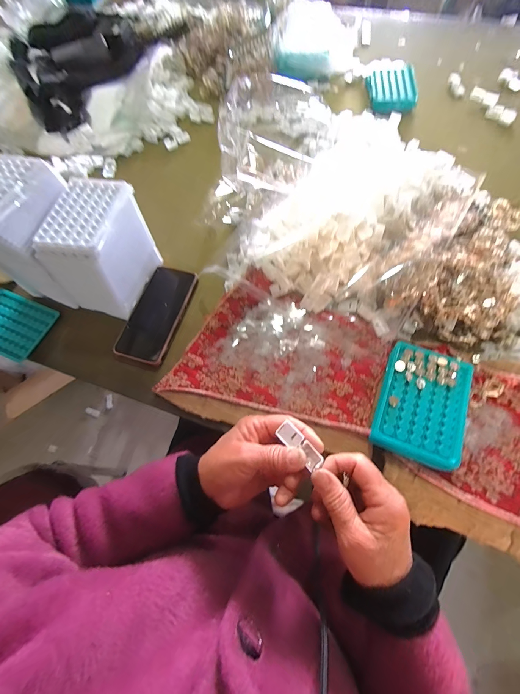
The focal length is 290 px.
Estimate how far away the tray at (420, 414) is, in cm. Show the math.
Endpoints: (438, 353), (410, 460)
Real size ≈ 13.9 cm
Size in pixels = √((438 − 410)² + (460 − 353)²) = 111 px
Distance from the camera = focal length × real size ÷ size in pixels = 290 × 13.9 ÷ 111 = 36.3 cm
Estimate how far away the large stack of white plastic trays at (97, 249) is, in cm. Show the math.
Endpoints: (131, 186), (66, 290)
Real size ≈ 18.3 cm
Size in pixels = √((131 − 66)² + (290 − 186)²) = 123 px
Distance from the camera = focal length × real size ÷ size in pixels = 290 × 18.3 ÷ 123 = 43.1 cm
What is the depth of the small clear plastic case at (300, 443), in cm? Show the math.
Endpoints: (280, 425), (319, 468)
Real size ≈ 5.9 cm
Size in pixels = √((319 − 280)² + (468 − 425)²) = 58 px
Distance from the camera = focal length × real size ÷ size in pixels = 290 × 5.9 ÷ 58 = 29.5 cm
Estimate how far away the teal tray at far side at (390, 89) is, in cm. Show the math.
Endpoints: (366, 89), (417, 89)
Real size ≈ 11.4 cm
Size in pixels = 417 − 366 = 51 px
Distance from the camera = focal length × real size ÷ size in pixels = 290 × 11.4 ÷ 51 = 64.8 cm
